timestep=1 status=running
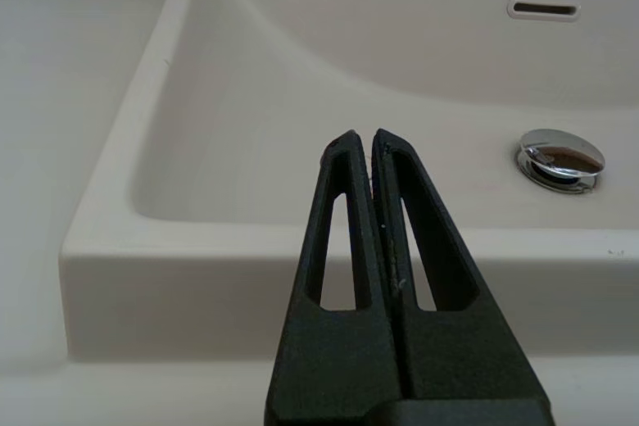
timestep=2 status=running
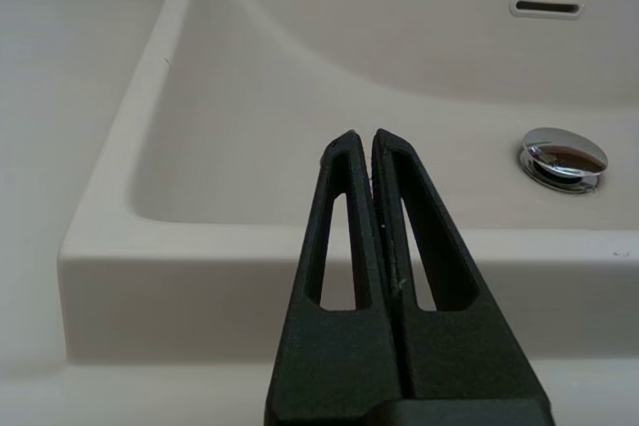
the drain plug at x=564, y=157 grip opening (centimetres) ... 6.8
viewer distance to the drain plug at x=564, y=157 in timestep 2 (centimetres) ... 43.0
